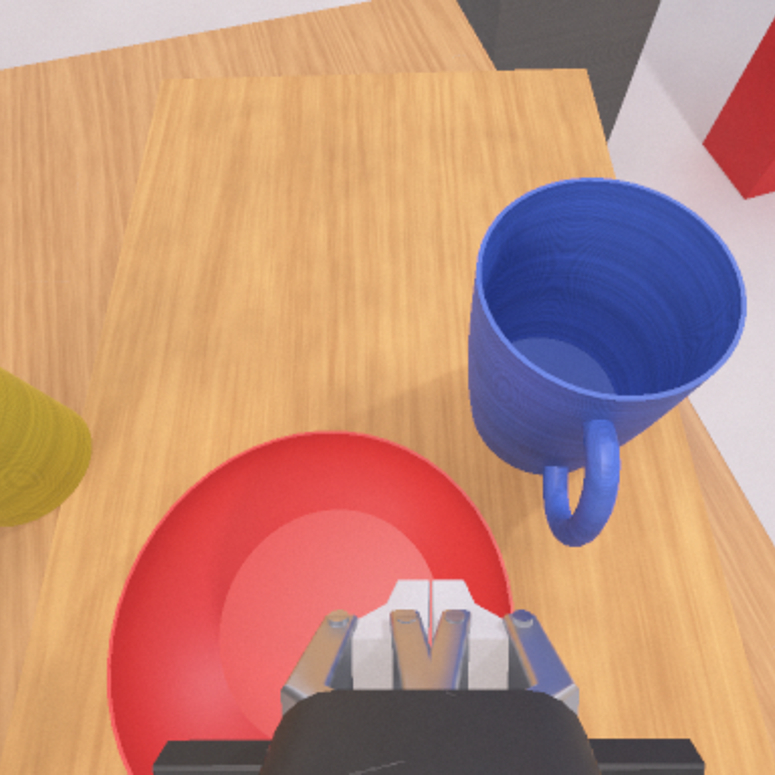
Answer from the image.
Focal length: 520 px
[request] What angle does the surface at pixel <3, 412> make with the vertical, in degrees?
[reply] 0°.
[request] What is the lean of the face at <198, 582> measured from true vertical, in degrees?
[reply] 47°.
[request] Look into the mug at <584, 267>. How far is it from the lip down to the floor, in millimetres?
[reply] 97 mm.
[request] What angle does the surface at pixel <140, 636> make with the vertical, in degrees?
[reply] 28°.
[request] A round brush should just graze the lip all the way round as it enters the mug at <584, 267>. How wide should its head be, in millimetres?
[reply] 79 mm.
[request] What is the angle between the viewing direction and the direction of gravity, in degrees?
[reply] 25°.
